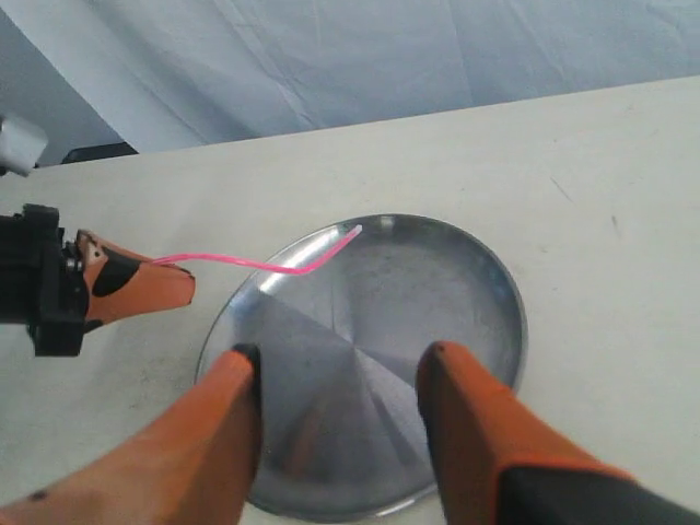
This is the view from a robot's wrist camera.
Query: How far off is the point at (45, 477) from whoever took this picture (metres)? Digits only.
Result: 0.466
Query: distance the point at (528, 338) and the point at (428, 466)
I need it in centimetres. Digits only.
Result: 12.1
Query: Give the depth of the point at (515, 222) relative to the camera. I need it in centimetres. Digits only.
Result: 48.7
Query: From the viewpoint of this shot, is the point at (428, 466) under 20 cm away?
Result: No
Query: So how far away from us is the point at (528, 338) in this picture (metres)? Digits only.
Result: 0.400
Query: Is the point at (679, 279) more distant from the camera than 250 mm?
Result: Yes
